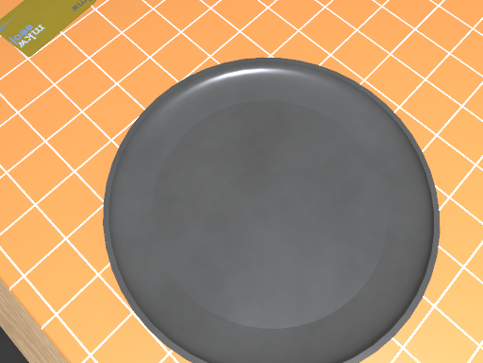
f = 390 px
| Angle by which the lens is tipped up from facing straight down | 19 degrees |
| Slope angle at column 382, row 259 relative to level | 11 degrees |
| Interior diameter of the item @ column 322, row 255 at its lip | 24.4 centimetres |
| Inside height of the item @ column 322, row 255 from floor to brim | 1.5 centimetres |
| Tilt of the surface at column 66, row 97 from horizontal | 0 degrees |
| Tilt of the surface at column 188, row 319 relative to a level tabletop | 16 degrees |
